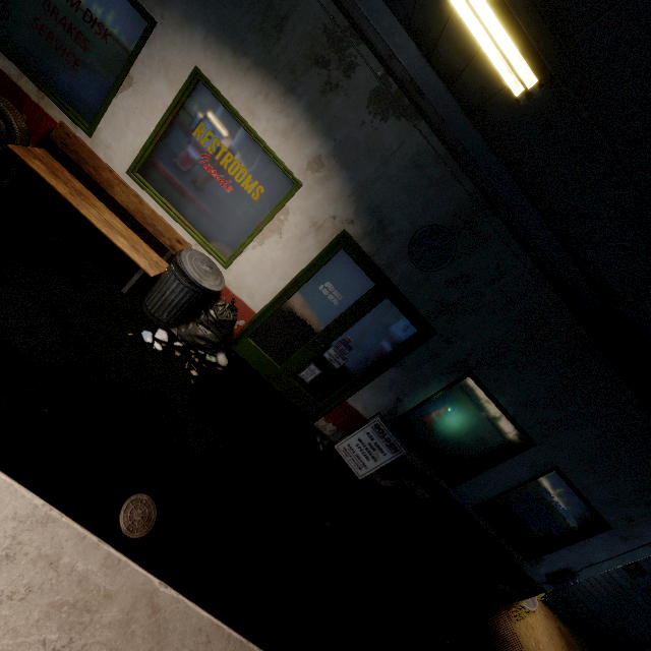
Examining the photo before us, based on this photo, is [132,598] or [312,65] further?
[312,65]

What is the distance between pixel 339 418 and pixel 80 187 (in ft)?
15.9

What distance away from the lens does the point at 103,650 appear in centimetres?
199

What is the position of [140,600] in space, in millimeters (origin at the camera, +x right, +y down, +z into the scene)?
(-1283, 1912, 2262)

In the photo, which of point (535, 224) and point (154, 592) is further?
point (535, 224)

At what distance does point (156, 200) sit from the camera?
434cm

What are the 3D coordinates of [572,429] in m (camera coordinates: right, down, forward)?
(3.75, 1.58, 4.95)

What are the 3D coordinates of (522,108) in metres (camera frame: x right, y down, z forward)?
(1.52, -1.68, 2.51)

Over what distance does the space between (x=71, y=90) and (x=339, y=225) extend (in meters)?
3.69

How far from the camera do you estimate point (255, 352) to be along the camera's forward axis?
516 centimetres

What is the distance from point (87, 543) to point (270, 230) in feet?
11.8

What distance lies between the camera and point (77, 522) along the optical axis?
2.44m

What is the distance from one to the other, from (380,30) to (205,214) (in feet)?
9.36

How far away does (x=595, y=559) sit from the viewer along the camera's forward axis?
5902 mm

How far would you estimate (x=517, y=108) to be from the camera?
8.43 ft

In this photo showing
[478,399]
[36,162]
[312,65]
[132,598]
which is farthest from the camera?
[478,399]

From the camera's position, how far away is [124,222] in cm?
453

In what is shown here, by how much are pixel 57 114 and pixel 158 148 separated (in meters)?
1.30

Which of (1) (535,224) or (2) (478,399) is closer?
(1) (535,224)

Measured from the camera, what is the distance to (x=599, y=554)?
5844 millimetres

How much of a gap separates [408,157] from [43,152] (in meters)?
4.50

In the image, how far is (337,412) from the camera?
210 inches

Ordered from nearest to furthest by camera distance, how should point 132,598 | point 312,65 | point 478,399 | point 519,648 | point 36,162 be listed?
1. point 132,598
2. point 312,65
3. point 36,162
4. point 478,399
5. point 519,648
